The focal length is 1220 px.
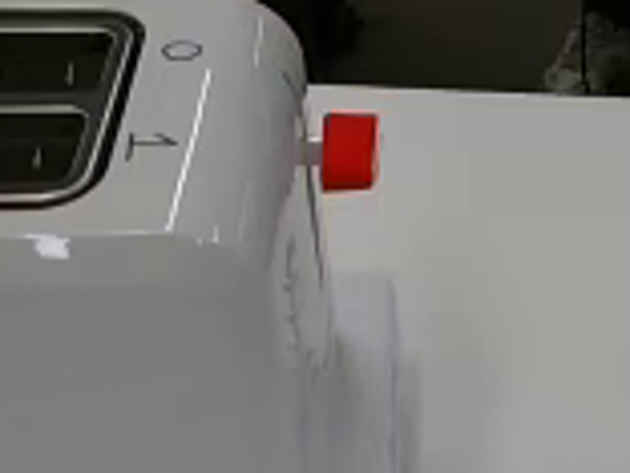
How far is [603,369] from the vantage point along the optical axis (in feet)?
1.991

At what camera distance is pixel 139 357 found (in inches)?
14.46

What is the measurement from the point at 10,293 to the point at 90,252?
0.026m

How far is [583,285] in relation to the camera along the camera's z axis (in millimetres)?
651

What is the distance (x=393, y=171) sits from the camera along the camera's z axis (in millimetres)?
727

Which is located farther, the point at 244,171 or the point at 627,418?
the point at 627,418

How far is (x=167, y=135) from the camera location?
382mm

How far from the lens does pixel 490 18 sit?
2.454 meters

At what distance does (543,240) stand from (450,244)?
52 mm

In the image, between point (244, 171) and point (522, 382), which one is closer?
point (244, 171)

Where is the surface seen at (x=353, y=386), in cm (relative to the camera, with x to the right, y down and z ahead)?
(1.7, 6.6, 53.7)

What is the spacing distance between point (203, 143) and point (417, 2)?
219.4cm

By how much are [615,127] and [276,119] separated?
39.6 cm

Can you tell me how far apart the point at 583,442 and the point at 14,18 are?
321 mm

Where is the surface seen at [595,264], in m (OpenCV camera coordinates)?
(0.153, 0.015, 0.661)

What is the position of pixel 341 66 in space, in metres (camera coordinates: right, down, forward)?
(0.051, -0.327, 2.361)

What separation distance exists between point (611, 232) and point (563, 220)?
0.091 ft

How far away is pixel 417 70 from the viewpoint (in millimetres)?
2335

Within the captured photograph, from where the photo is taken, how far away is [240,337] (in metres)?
0.364

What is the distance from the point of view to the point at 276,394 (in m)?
0.384

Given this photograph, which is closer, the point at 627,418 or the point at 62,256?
the point at 62,256
